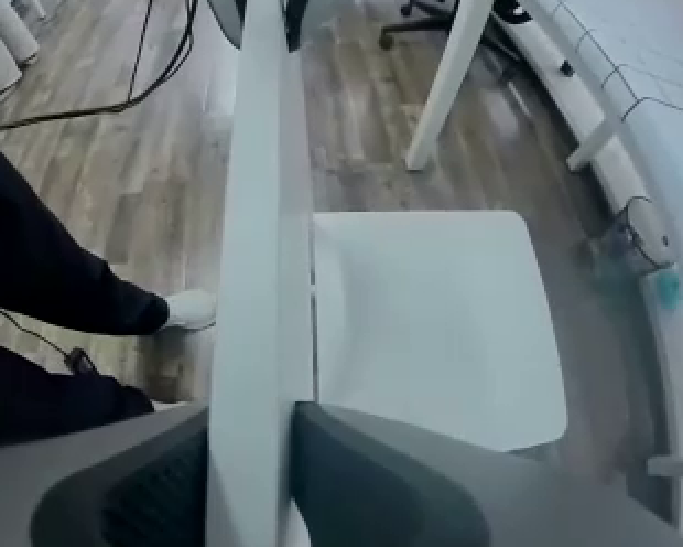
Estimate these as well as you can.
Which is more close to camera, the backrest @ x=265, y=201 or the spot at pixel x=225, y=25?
backrest @ x=265, y=201
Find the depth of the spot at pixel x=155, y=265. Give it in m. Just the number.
0.932
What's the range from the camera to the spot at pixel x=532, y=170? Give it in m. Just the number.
1.198
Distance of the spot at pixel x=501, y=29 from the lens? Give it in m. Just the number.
1.519
